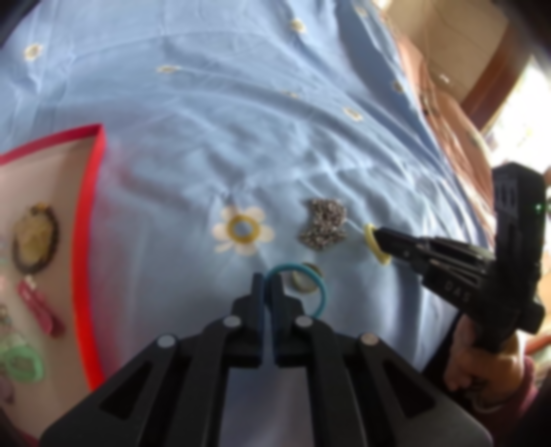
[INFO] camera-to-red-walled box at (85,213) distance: 12 centimetres
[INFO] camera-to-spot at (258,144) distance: 21 centimetres
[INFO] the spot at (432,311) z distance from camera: 16 centimetres
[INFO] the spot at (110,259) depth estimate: 12 centimetres
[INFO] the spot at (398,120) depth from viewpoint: 43 centimetres
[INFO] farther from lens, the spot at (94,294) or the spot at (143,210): the spot at (143,210)
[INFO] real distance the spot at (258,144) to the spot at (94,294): 20 centimetres
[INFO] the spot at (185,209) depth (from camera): 15 centimetres
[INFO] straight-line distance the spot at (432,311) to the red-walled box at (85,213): 33 centimetres
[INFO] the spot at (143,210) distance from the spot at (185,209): 3 centimetres
